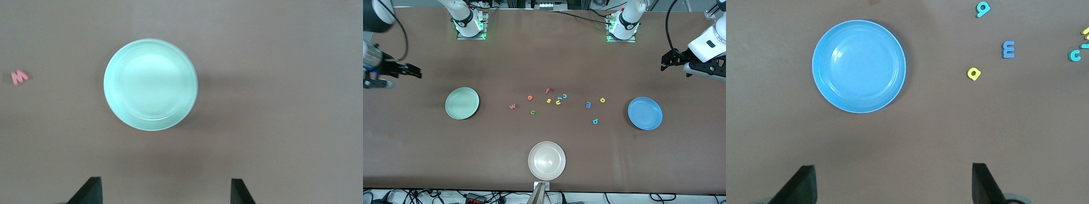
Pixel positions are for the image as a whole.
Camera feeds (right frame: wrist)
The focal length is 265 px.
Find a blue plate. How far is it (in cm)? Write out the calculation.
Location: (859, 66)
Opposite edges: (812, 66), (906, 66)
Span in the image = 906 − 812 = 94 px
Actual span ≈ 19.8 cm
Depth = focal length × actual span / span in the image = 265 × 19.8 / 94 = 55.8 cm
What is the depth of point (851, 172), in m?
0.61
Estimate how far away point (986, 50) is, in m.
0.58
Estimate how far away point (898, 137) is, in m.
0.60
